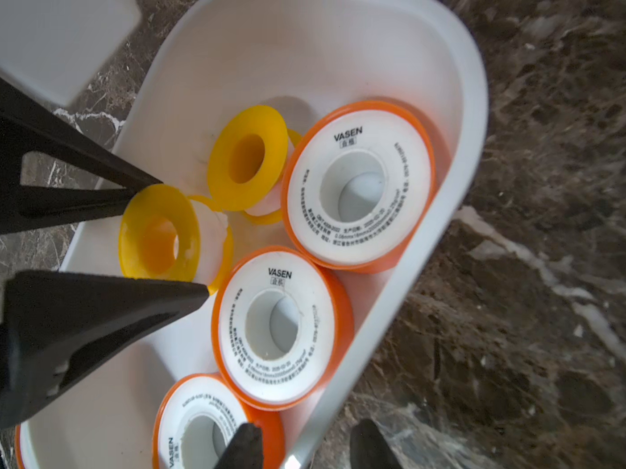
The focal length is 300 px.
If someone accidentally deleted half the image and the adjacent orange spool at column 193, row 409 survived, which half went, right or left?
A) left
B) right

B

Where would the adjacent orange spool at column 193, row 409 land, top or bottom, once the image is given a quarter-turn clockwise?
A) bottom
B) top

B

